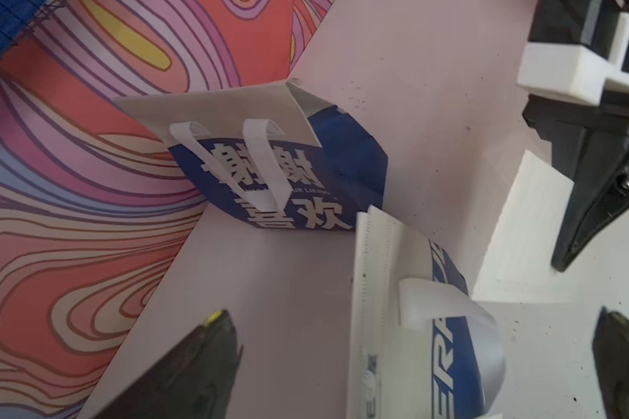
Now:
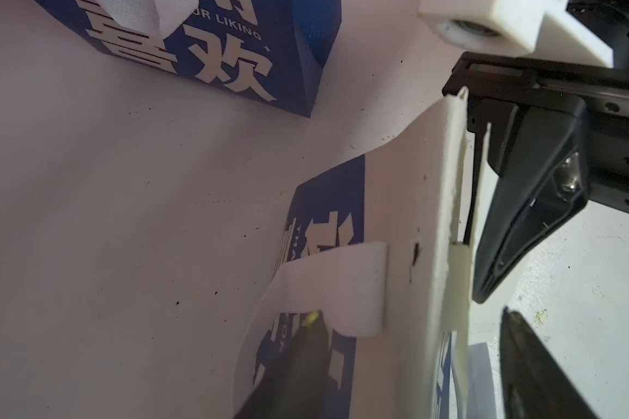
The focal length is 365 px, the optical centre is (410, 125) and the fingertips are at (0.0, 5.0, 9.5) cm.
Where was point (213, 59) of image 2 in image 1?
[311, 213]
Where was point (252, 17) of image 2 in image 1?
[321, 184]
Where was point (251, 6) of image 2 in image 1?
[318, 180]
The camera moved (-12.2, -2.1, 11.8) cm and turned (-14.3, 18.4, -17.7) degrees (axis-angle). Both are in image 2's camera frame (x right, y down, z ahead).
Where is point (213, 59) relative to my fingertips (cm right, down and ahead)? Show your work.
Match in image 1: (311, 213)
Lens distortion: small
With the camera's turn undone = (311, 213) rotated by (14.3, -18.4, 17.7) degrees = (161, 69)
Parallax in x = 161 - 213 = -52 px
Pixels from centre = 161 - 410 = -249 px
Depth = (focal length * move right - pixels from centre * move ahead) / parallax = (365 * (-12.2) - (-249) * 11.8) / (-52) = (-4453 - (-2938.2)) / (-52) = -1514.8 / (-52) = 29.1 cm
Right of the camera ~ -15.8 cm
Down from the camera ~ -4.9 cm
From the fingertips = (right, down, depth) - fingertips = (-15.8, -4.9, 29.1) - (0.0, 5.0, 9.5) = (-15.8, -9.9, 19.6) cm
Would the fingertips close on that exact spot? no
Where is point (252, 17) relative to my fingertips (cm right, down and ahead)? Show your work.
Match in image 1: (321, 184)
Lens distortion: small
With the camera's turn undone = (321, 184) rotated by (14.3, -18.4, 17.7) degrees = (181, 40)
Parallax in x = 181 - 252 = -71 px
Pixels from centre = 181 - 410 = -229 px
Depth = (focal length * move right - pixels from centre * move ahead) / parallax = (365 * (-12.2) - (-229) * 11.8) / (-71) = (-4453 - (-2702.2)) / (-71) = -1750.8 / (-71) = 24.7 cm
Right of the camera ~ -10.7 cm
Down from the camera ~ -6.8 cm
From the fingertips = (right, down, depth) - fingertips = (-10.7, -6.8, 24.7) - (0.0, 5.0, 9.5) = (-10.7, -11.8, 15.2) cm
Would the fingertips close on that exact spot? no
